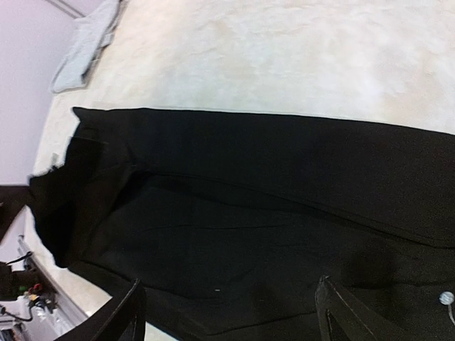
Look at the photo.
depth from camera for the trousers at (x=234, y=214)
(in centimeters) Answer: 23
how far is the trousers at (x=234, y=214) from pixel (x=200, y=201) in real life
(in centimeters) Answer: 4
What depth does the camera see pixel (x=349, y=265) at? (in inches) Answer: 7
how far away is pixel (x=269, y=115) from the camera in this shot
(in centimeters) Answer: 24
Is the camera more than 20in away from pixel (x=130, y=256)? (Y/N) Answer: N
